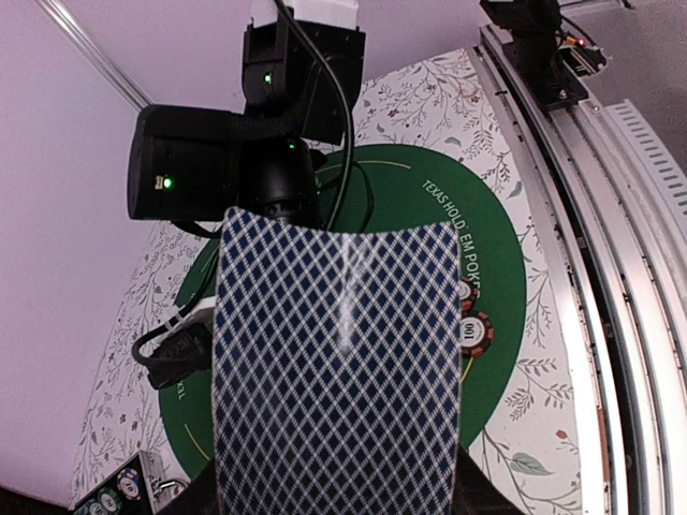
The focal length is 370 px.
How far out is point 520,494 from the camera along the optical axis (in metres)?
0.197

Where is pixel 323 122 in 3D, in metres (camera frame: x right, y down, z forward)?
(-0.010, -0.075, 0.203)

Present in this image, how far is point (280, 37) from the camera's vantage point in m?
0.186

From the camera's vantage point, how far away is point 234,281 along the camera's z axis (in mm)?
73

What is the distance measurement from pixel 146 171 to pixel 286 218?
0.284 feet

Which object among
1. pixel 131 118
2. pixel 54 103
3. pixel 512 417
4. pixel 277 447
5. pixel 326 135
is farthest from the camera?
pixel 131 118

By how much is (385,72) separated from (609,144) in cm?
47.9

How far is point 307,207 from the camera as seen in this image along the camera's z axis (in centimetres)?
22.6

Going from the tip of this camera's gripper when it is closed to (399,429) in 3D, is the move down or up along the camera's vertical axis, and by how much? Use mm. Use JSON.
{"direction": "up", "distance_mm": 17}

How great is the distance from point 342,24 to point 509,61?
1.332ft

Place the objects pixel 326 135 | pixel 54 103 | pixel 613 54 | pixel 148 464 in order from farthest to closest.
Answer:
1. pixel 54 103
2. pixel 613 54
3. pixel 148 464
4. pixel 326 135

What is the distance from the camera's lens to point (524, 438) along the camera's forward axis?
0.220 m

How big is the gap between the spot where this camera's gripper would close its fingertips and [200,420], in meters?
0.351

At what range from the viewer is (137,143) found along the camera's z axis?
177 millimetres

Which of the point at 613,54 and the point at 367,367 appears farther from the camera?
the point at 613,54

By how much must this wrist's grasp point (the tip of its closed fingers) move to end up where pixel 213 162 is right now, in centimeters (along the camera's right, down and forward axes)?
(-7.2, -10.3, 10.1)

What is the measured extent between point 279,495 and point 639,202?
0.366 meters

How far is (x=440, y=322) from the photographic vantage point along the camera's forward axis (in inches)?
2.91

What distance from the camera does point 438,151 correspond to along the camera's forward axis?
0.427 metres

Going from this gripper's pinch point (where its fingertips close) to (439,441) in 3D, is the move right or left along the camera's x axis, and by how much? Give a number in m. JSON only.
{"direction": "right", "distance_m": 0.019}

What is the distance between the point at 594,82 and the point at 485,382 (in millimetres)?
402

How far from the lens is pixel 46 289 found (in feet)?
1.613

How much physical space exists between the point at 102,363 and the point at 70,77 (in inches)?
23.32

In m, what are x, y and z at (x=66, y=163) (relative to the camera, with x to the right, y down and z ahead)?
(-0.534, -0.173, 0.560)

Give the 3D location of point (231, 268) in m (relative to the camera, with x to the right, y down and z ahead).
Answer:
(-0.023, 0.003, 0.074)

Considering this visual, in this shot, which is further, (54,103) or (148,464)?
(54,103)
